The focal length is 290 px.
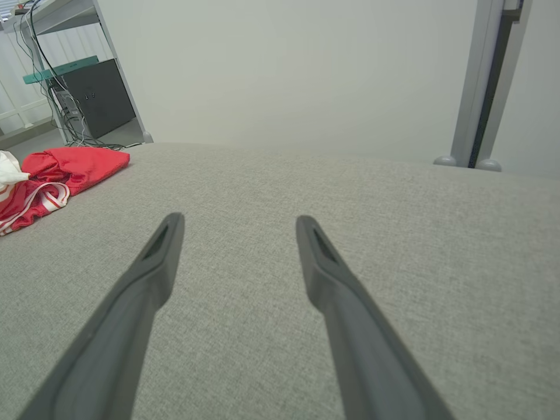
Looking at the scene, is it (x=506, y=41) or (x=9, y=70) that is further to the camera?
(x=9, y=70)

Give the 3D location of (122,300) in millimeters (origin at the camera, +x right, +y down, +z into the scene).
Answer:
(-39, 22, 66)

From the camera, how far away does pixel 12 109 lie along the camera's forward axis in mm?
2318

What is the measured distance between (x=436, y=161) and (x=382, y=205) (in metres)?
0.398

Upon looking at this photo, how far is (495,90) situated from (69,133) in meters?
2.406

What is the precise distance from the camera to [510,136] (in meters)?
0.525

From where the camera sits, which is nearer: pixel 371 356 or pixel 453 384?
pixel 371 356

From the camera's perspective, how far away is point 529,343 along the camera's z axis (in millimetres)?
159

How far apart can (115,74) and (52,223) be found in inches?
83.92

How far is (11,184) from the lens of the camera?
1.049 ft

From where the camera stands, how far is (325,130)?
681 millimetres

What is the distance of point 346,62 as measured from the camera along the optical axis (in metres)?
0.578

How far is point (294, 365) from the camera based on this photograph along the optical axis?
0.161 m

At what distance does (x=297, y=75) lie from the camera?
637 mm

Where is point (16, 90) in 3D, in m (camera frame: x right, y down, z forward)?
(-2.454, -1.127, 2.309)

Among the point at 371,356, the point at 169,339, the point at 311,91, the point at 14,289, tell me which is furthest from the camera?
the point at 311,91

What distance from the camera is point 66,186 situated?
381 millimetres

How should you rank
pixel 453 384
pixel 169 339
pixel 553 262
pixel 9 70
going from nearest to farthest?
1. pixel 453 384
2. pixel 169 339
3. pixel 553 262
4. pixel 9 70

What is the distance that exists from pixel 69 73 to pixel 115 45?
1.182 metres

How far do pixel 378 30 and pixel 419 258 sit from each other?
0.478 metres

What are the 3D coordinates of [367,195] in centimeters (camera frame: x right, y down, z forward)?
(8.4, -1.4, 29.2)

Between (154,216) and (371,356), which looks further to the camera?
(154,216)

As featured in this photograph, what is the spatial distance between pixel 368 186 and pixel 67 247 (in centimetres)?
32.6
